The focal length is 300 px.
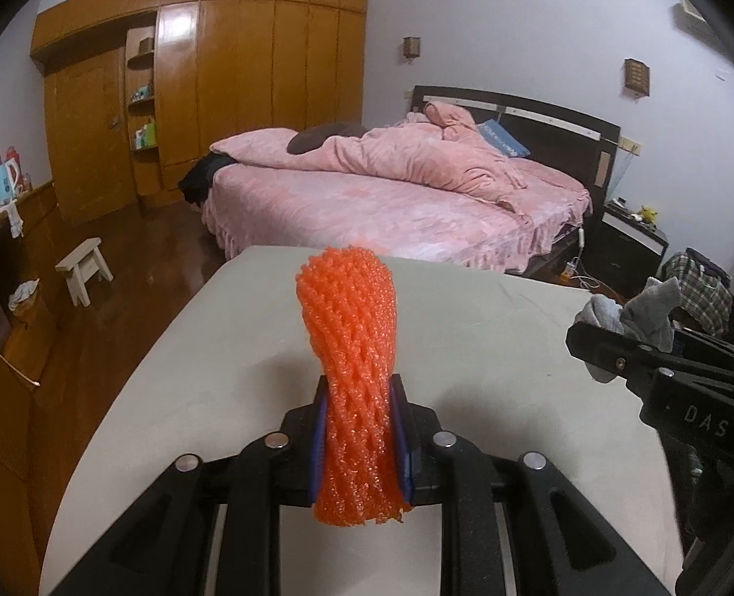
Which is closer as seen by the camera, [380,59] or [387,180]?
[387,180]

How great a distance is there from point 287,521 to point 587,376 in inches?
12.77

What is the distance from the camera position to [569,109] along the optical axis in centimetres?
144.1

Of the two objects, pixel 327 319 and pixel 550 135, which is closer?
pixel 327 319

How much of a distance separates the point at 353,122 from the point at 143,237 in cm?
261.2

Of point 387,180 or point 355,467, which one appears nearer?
point 355,467

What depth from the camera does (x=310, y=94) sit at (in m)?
2.60

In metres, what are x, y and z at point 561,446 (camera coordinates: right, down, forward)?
(0.171, 0.127, 0.195)

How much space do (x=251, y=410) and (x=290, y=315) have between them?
0.13m

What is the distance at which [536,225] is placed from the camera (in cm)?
95.3

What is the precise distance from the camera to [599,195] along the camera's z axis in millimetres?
1504

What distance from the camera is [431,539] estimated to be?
143 mm

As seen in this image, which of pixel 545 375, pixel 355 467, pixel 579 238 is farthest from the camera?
pixel 579 238

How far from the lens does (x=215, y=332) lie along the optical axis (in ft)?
0.95

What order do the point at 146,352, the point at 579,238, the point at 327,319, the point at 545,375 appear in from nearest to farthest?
the point at 327,319
the point at 545,375
the point at 146,352
the point at 579,238

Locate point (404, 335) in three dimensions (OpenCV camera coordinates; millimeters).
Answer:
(39, 39, 303)

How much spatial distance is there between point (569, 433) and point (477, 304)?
0.20 meters

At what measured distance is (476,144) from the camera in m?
1.20

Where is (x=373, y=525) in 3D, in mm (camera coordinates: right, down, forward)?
(5, 147, 152)

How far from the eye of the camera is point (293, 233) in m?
0.70

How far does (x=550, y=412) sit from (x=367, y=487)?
0.753 ft

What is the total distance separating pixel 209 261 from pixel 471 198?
4.406 ft

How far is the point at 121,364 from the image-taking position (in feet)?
2.68
